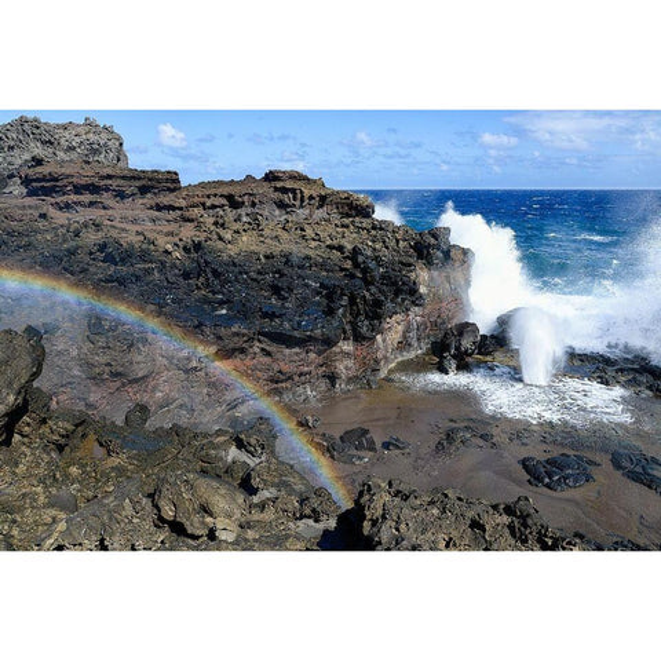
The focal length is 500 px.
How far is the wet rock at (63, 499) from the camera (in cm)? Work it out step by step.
Endpoints: (49, 501), (77, 501)
Actual span ≈ 32.6 cm
Span in pixels = 77 − 49 = 28 px
Distance = focal length × actual span / span in pixels = 500 × 32.6 / 28 = 582.1 cm
